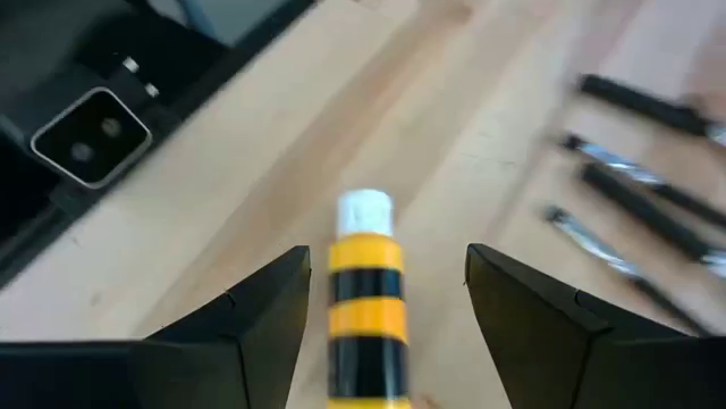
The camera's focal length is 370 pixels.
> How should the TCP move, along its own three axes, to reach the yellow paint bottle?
Left by 8 mm; down by 36 mm; forward by 26 mm.
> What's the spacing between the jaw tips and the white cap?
Approximately 62 mm.
